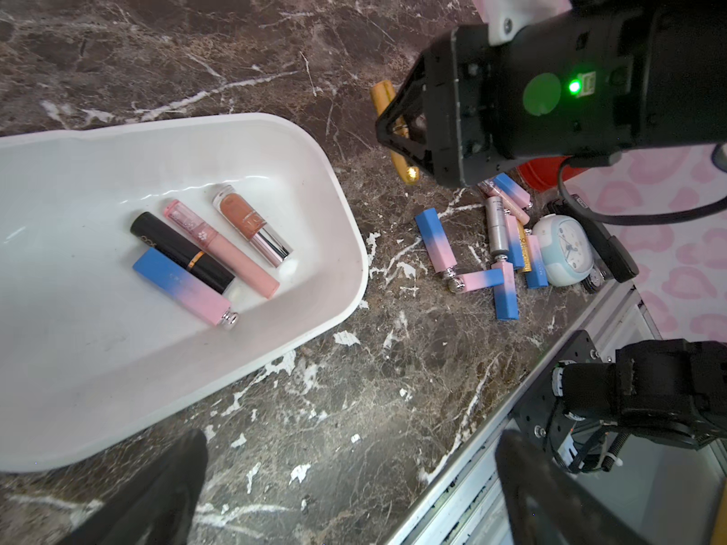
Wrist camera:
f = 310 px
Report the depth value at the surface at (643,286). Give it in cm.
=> Depth: 58.8 cm.
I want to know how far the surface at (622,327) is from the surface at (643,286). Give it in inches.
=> I'd say 4.5 in.
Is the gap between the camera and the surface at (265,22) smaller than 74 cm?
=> Yes.
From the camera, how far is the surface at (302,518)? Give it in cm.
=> The depth is 24.2 cm.
